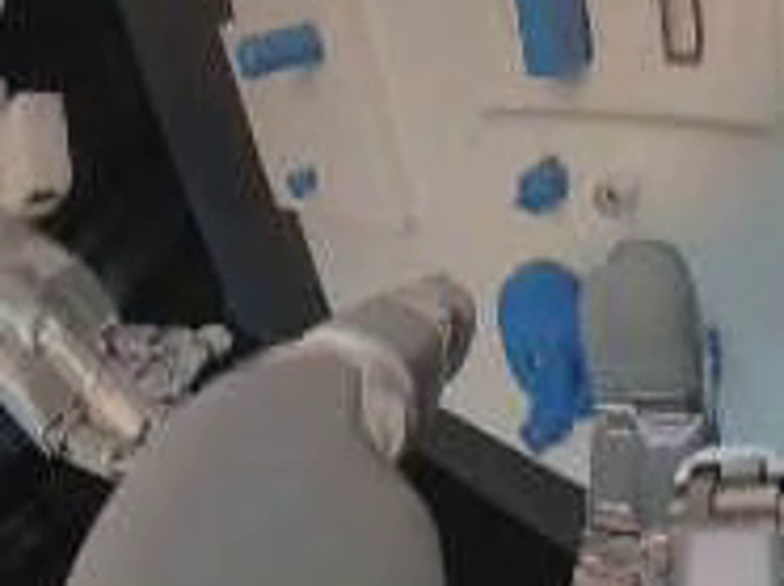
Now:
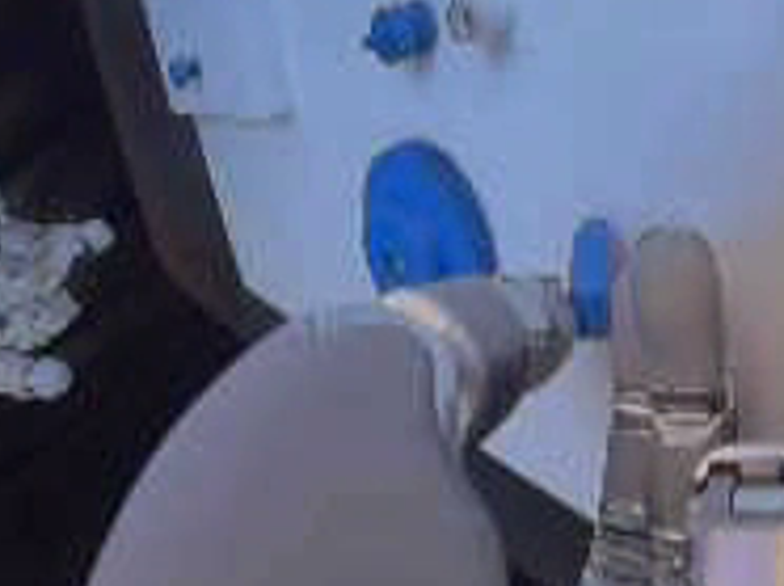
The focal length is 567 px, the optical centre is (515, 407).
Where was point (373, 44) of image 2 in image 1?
[523, 206]
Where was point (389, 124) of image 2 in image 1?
[525, 250]
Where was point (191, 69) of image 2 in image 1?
[310, 181]
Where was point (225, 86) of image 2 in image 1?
[348, 199]
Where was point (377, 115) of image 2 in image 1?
[512, 242]
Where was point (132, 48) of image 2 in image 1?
[226, 147]
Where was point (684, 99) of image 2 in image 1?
[781, 266]
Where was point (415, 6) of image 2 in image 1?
[553, 170]
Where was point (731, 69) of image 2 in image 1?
out of view
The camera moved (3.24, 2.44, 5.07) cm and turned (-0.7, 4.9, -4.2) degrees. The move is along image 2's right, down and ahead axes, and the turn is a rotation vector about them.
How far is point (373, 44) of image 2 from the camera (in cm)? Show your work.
In image 1: (523, 206)
Lens distortion: too large to triangulate
Depth by eye ≈ 15.2 cm
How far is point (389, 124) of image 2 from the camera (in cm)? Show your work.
In image 1: (525, 250)
Lens distortion: too large to triangulate
Depth by eye ≈ 19.5 cm
